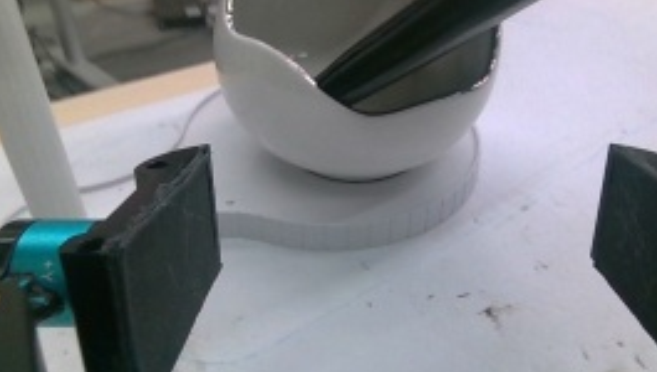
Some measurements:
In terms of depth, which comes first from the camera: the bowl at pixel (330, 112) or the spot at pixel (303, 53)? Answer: the bowl at pixel (330, 112)
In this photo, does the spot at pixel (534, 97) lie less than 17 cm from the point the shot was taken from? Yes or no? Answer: no
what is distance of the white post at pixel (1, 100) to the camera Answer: approx. 19.2 cm
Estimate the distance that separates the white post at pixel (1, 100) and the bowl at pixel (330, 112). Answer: approx. 11.7 cm
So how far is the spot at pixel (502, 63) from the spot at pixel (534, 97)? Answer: approx. 5.5 cm
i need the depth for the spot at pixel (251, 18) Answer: approx. 27.1 cm
